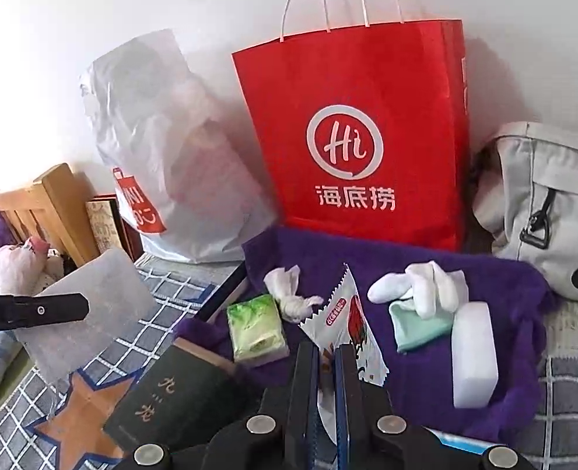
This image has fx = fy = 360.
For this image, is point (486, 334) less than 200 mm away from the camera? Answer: No.
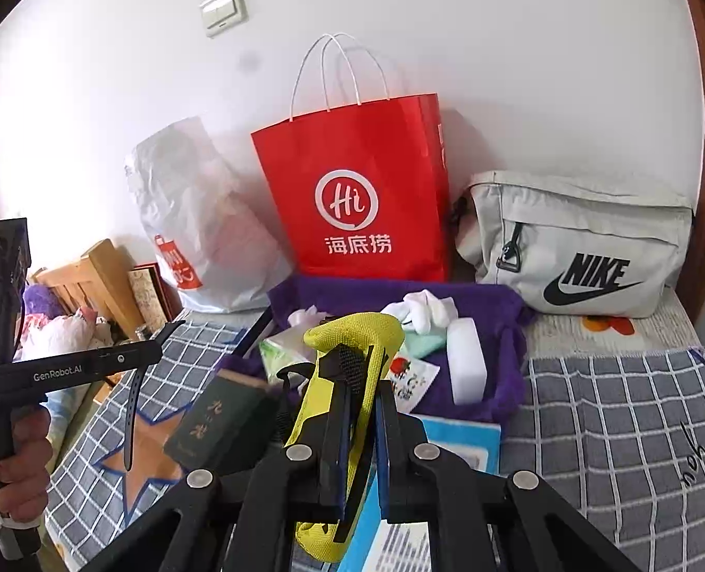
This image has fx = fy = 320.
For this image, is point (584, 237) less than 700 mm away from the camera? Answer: Yes.
